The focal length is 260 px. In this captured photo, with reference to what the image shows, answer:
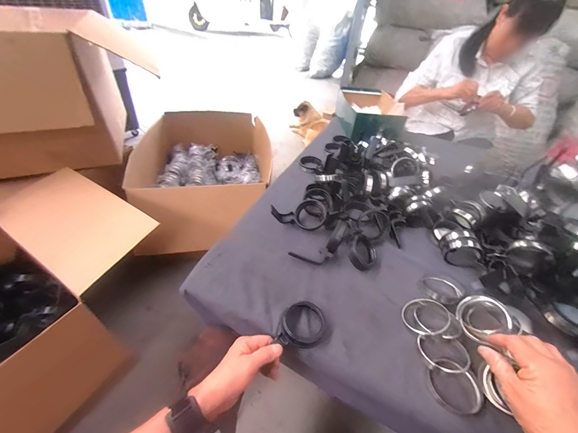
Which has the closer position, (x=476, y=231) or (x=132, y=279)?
(x=476, y=231)

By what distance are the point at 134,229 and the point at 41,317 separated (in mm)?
373

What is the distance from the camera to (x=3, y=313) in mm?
669

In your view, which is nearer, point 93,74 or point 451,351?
point 451,351

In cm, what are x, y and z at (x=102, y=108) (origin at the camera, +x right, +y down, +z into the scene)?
(-64.7, -37.4, 90.2)

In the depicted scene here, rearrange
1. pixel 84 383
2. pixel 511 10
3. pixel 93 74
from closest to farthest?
pixel 84 383, pixel 93 74, pixel 511 10

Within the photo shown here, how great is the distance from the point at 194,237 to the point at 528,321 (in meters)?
0.927

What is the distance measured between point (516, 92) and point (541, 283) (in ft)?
3.405

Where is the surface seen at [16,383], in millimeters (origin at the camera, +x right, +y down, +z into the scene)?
(-489, 301, 466)

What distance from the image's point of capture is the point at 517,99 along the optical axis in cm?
111.4

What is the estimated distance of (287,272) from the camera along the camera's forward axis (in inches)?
19.55

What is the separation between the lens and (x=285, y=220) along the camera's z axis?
595 millimetres

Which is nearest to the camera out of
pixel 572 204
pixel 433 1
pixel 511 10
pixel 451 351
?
pixel 451 351

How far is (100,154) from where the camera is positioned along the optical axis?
101.9 cm

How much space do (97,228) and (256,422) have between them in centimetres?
81.2

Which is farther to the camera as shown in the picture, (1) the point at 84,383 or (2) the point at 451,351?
(1) the point at 84,383

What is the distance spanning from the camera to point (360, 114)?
0.903 metres

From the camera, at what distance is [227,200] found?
3.208ft

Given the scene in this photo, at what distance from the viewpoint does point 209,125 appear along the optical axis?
1.335 m

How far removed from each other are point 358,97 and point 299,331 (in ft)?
3.369

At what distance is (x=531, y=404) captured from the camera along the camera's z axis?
264 millimetres

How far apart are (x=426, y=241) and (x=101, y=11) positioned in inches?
84.25

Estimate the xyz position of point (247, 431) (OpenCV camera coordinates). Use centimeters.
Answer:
(-11.3, 58.1, 70.1)
